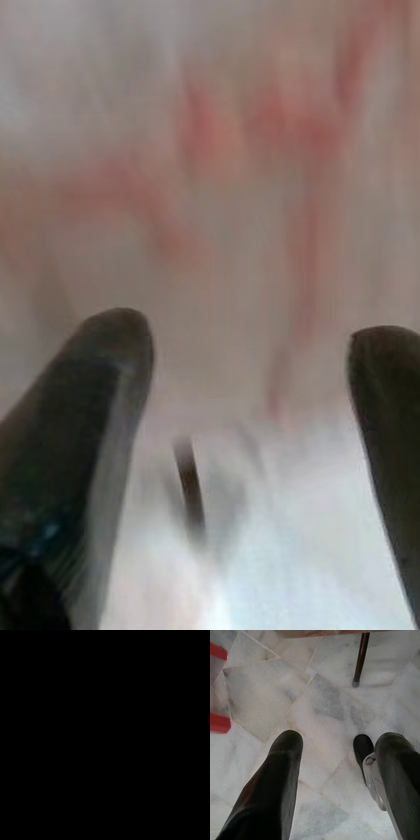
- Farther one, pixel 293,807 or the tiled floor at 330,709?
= tiled floor at 330,709
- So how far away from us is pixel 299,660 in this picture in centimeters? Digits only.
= 66.1
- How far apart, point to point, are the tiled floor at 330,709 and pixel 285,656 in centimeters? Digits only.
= 25.8
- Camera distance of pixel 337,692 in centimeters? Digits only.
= 63.8
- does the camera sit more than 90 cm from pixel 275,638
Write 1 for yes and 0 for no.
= 0
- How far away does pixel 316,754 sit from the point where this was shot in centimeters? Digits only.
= 65.5
